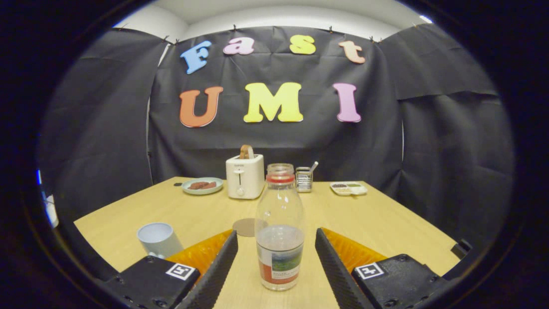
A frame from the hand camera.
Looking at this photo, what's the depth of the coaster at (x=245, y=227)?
39.4 cm
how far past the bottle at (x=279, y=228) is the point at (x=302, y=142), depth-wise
73.7 cm
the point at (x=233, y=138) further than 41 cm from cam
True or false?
true
